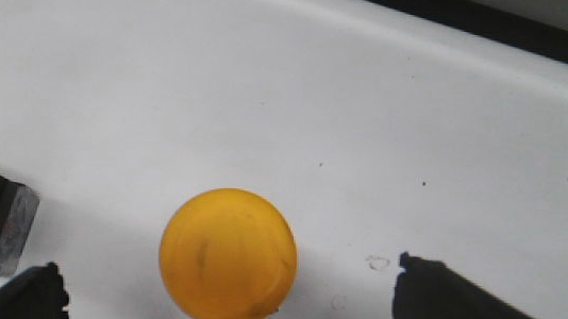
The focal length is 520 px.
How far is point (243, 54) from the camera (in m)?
0.242
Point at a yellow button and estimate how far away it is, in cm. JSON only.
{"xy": [229, 248], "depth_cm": 14.2}
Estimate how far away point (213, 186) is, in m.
0.224
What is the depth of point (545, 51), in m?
0.242
